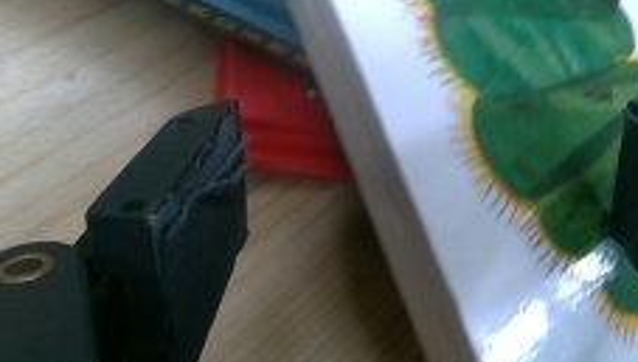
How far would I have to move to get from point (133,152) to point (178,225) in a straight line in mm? 53 millimeters
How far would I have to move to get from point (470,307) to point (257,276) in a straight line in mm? 49 millimeters
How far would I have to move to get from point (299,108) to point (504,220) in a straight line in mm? 47 millimeters
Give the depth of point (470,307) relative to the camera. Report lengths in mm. 93 millimeters
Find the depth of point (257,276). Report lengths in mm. 126 millimeters
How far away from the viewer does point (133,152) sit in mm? 120 millimeters
